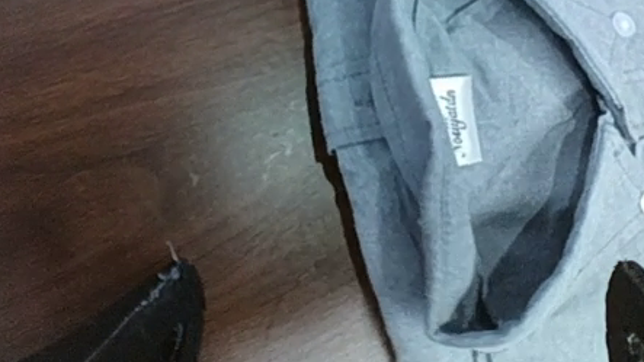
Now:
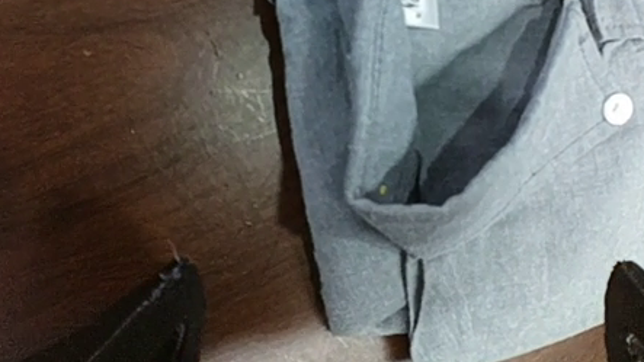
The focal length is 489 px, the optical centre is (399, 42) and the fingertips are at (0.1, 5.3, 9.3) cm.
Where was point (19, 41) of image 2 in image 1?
[21, 179]
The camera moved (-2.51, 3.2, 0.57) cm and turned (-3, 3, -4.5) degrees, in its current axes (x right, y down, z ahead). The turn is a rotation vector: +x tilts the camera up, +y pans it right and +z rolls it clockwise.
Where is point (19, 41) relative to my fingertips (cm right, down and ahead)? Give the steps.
Match in image 1: (21, 179)
Lens distortion: too large to triangulate
Depth by eye ≈ 12.6 cm
Right of the camera ≈ -12.3 cm
Down from the camera ≈ 0.0 cm
From the fingertips = (right, down, depth) − fingertips = (-12.3, 0.0, 12.6) − (0.1, 5.3, 9.3) = (-12.4, -5.3, 3.3) cm
Between the fingers? no
